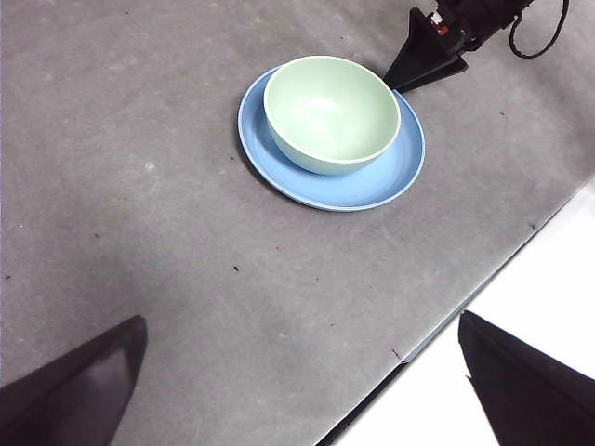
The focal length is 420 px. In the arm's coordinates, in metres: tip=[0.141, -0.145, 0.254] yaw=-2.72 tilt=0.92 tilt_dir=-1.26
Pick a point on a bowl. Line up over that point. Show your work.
Bowl: at (331, 111)
Where the gripper would land: (264, 424)
Error right in the image: about 0.062 m
Error up in the image: about 0.322 m
Image right, in the arm's axes = (cos(yaw), sin(yaw)) = (cos(-2.72), sin(-2.72)) = (-0.912, -0.409)
Image up, in the arm's axes = (-sin(yaw), cos(yaw)) = (0.409, -0.912)
Move = error right * image right + error up * image up = 0.062 * (-0.912, -0.409) + 0.322 * (0.409, -0.912) = (0.075, -0.319) m
Goal = tip + move = (0.141, -0.145) + (0.075, -0.319) = (0.216, -0.464) m
Length of the move = sqrt(0.075^2 + (-0.319)^2) = 0.328 m
Lined up before moving (within 0.02 m)? 0.328 >= 0.02, so no
